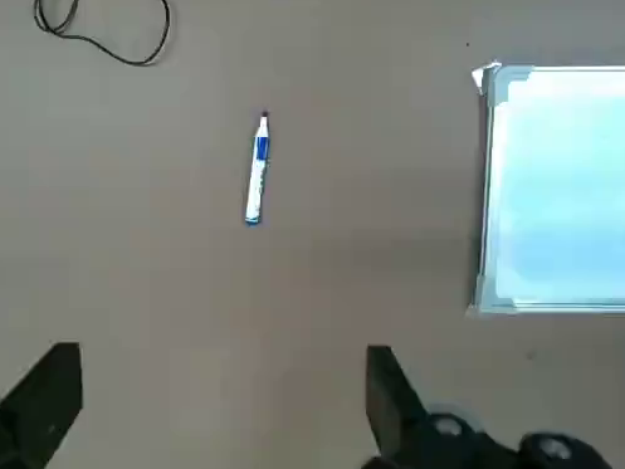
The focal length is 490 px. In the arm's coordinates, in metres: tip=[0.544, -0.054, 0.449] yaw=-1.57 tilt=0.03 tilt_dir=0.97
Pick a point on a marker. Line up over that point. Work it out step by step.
Marker: at (263, 133)
Where the gripper would land: (260, 196)
Offset right in the image ~ 0.003 m
Offset up in the image ~ 0.076 m
Image right, in the arm's axes = (cos(yaw), sin(yaw)) = (cos(-1.57), sin(-1.57)) = (0.001, -1.000)
Image up, in the arm's axes = (-sin(yaw), cos(yaw)) = (1.000, 0.001)
Move = offset right * image right + offset up * image up = 0.003 * (0.001, -1.000) + 0.076 * (1.000, 0.001) = (0.076, -0.003) m
Target = tip + move = (0.544, -0.054) + (0.076, -0.003) = (0.620, -0.057) m
Length of the move = sqrt(0.076**2 + (-0.003)**2) = 0.076 m
Lined up before moving (within 0.02 m)? 0.076 >= 0.02, so no
